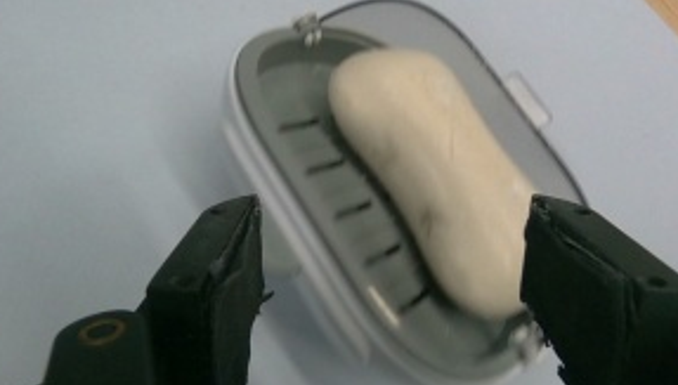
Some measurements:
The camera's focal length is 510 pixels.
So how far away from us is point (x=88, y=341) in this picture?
around 6.6 cm
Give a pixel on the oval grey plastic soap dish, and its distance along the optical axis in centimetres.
(x=372, y=277), 15.2 cm
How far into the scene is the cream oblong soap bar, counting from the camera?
around 16.0 cm
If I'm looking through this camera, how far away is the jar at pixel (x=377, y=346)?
I can't find the jar in this picture.
